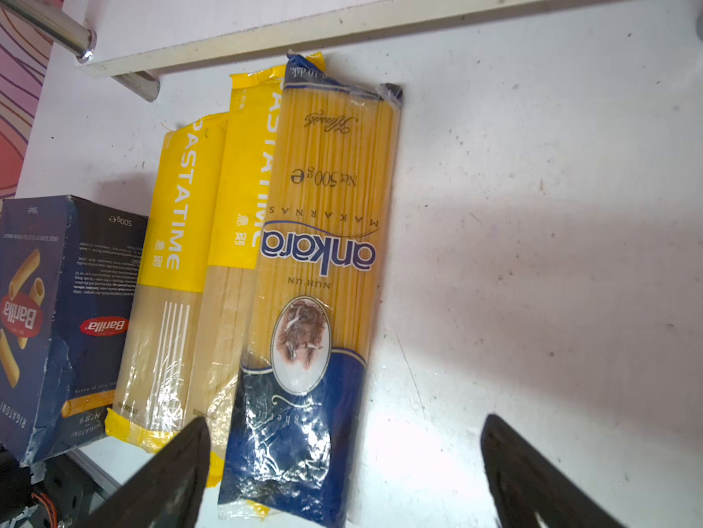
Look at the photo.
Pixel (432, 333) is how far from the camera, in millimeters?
187 mm.
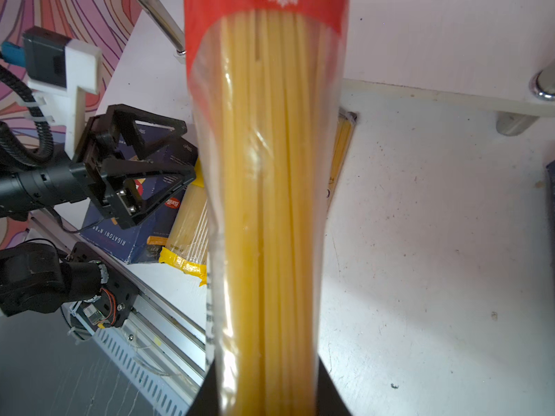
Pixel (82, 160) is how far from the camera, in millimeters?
206 mm.
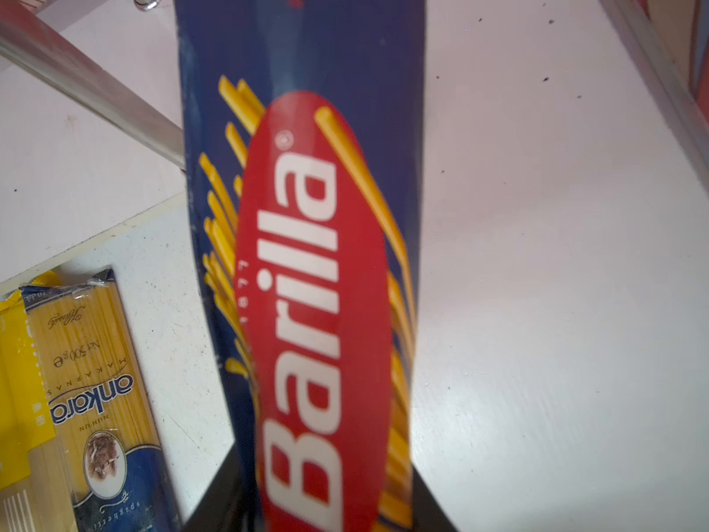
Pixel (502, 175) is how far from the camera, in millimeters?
276 mm.
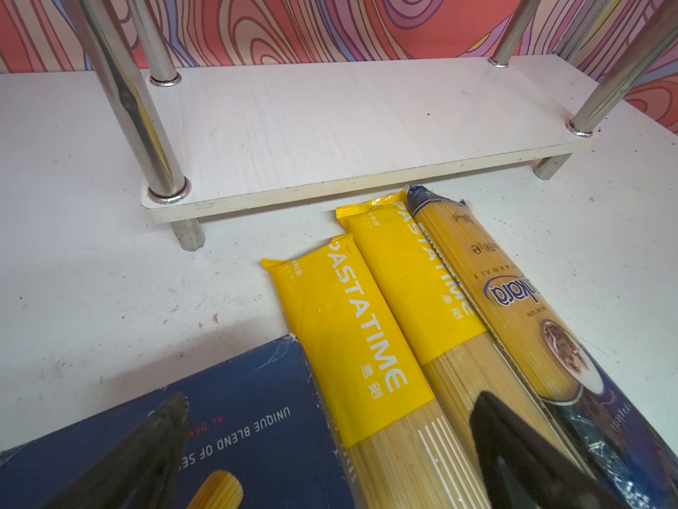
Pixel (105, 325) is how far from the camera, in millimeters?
222 mm.
